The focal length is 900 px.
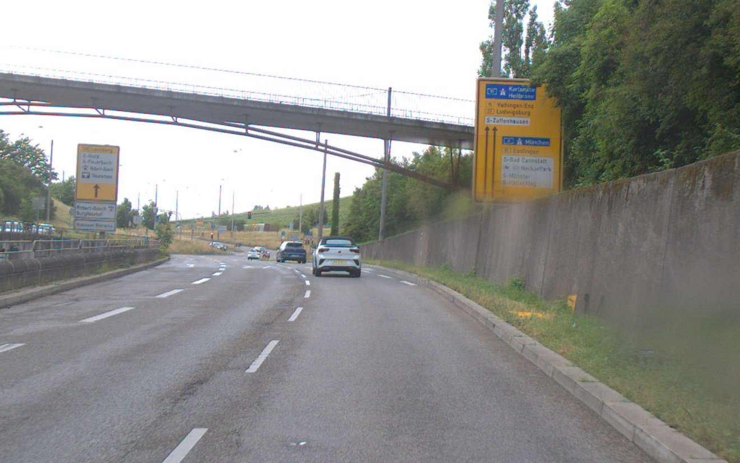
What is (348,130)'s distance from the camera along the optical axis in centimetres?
4489

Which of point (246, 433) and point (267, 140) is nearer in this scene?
point (246, 433)

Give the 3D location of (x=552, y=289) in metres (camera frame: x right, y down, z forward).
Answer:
(3.66, 1.10, 17.95)

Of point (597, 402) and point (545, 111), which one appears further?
point (545, 111)

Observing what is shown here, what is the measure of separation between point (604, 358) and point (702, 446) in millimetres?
3579

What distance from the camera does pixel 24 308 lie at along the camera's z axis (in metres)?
18.1

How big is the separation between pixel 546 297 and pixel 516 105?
1042 centimetres

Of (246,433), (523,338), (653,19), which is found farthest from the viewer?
(653,19)

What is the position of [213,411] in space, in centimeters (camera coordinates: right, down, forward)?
(-135, 147, 782)

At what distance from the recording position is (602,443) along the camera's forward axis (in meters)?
6.82

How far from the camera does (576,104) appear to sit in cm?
2570

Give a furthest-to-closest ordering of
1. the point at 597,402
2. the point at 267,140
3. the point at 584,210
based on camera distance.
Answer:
the point at 267,140, the point at 584,210, the point at 597,402

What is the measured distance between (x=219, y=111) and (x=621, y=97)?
2668 centimetres

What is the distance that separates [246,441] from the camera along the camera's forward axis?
681 centimetres

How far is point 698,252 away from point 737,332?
5.14 ft

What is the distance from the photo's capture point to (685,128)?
1824 cm

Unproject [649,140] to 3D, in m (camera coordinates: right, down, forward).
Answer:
(6.28, -1.95, 20.04)

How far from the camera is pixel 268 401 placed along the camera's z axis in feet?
27.2

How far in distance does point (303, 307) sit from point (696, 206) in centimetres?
1036

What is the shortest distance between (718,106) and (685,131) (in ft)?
16.2

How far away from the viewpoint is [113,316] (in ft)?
54.4

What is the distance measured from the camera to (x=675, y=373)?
27.9ft

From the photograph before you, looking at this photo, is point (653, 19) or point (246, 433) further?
point (653, 19)
